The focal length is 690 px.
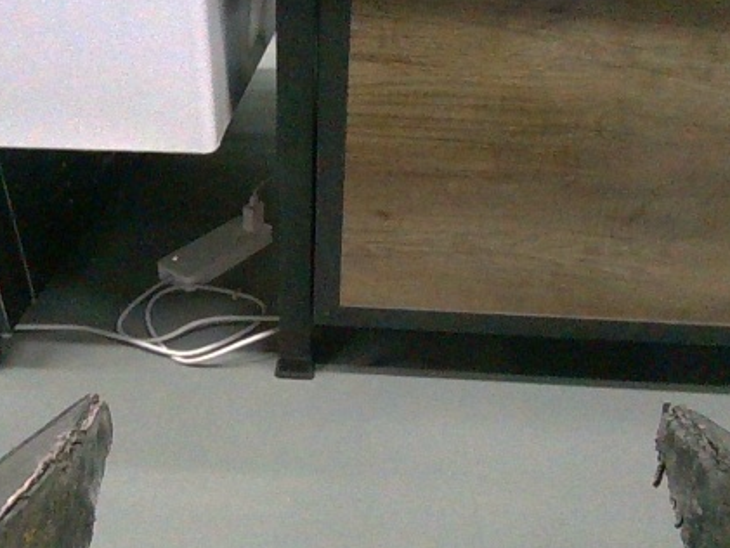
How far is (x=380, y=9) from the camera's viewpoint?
65.7cm

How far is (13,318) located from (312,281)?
398 mm

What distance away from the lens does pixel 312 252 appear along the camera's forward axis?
77.7 centimetres

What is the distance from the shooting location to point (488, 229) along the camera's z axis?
2.556 ft

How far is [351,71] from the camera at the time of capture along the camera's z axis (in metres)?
0.691

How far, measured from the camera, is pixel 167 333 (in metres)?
0.921

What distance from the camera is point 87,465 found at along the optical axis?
0.292 feet

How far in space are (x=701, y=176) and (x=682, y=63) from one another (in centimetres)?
12.8

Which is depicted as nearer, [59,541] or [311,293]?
[59,541]

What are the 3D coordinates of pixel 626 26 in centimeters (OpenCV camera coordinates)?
(24.2, -23.0, 65.7)

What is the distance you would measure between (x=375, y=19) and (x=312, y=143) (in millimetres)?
135

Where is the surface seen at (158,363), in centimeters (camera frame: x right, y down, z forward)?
(-27.8, 12.0, 91.4)

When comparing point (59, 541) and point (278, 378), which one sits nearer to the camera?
point (59, 541)

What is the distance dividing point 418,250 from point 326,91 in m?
0.211

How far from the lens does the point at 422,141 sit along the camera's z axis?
28.65 inches

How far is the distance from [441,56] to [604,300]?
335 mm

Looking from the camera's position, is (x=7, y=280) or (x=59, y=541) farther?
(x=7, y=280)

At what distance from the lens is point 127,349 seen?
928 mm

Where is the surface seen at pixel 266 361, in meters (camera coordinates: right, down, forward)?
(-0.134, 0.118, 0.925)

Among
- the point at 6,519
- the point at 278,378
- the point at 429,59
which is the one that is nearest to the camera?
the point at 6,519

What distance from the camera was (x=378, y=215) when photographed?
30.48 inches

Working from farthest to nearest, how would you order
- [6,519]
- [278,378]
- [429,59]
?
[278,378]
[429,59]
[6,519]

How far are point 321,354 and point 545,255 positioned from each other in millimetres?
328
